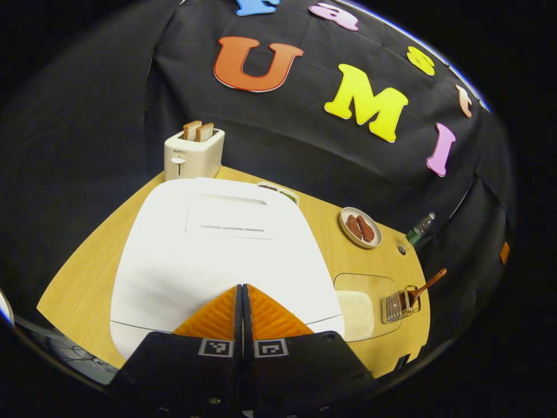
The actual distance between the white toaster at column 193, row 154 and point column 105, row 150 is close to 44.9 centimetres.
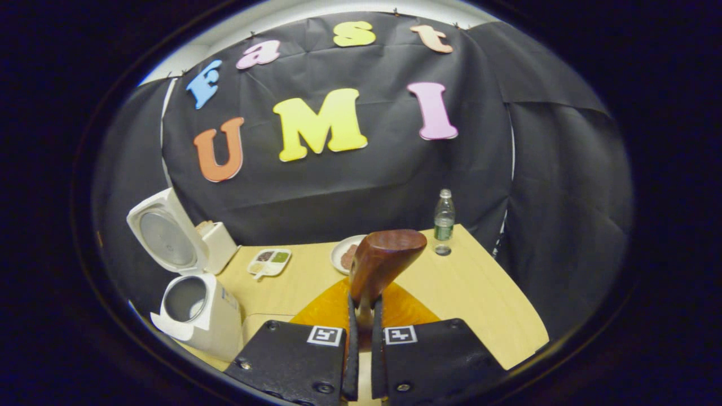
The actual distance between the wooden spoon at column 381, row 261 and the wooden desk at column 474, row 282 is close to 47.6 centimetres.
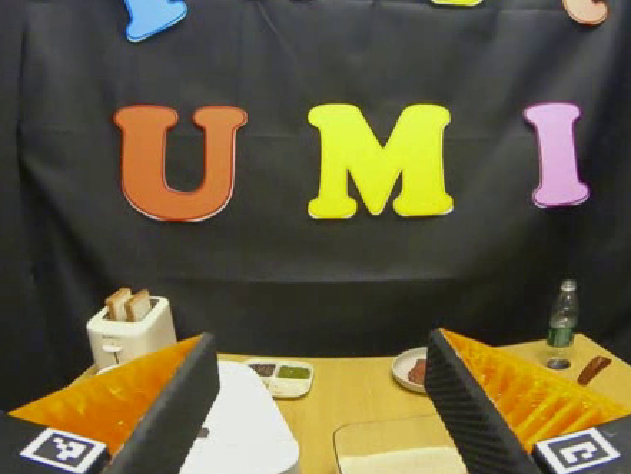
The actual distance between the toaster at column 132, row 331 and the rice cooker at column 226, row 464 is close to 46.8 centimetres.
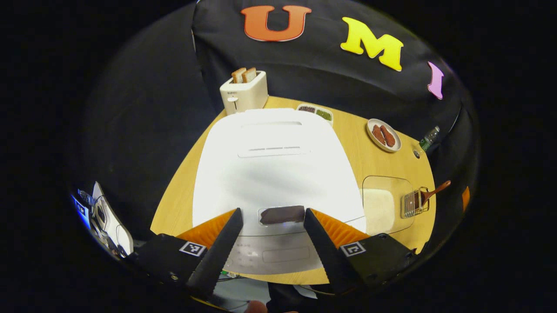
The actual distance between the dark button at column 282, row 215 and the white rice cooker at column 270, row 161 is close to 8.8 centimetres.
